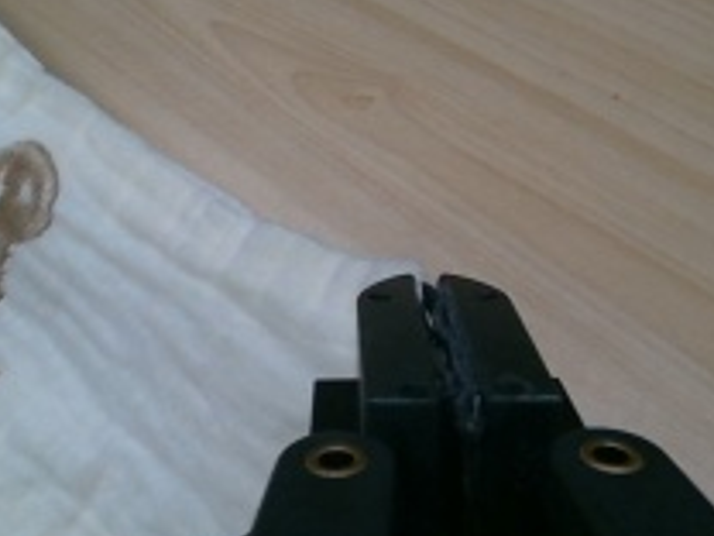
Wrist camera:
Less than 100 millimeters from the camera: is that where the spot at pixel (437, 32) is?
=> No.
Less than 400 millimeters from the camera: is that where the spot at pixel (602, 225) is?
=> Yes.
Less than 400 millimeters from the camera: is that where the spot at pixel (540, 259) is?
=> Yes.
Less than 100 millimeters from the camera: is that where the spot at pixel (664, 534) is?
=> Yes.
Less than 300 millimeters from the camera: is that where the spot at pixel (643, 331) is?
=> Yes.
